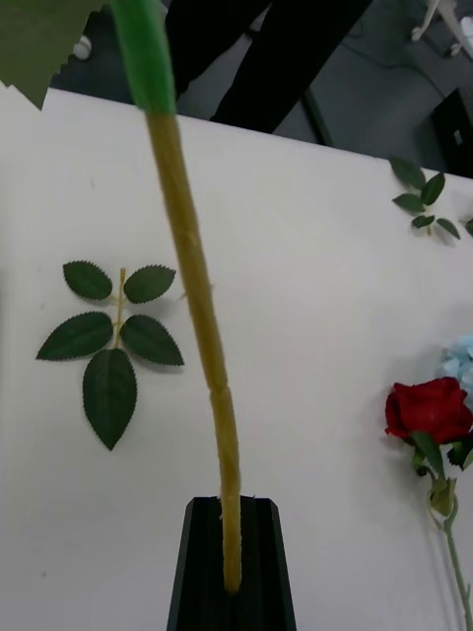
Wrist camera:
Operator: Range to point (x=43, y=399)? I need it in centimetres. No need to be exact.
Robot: 28 centimetres or so.
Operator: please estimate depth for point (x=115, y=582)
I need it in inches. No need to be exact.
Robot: About 10 inches from the camera.
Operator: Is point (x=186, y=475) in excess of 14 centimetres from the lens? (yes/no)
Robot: yes
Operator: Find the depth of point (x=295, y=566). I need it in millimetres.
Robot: 320 millimetres or so.
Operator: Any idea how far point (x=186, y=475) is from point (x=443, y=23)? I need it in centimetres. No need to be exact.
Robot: Around 380 centimetres.
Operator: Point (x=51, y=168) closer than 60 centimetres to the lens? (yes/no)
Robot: yes
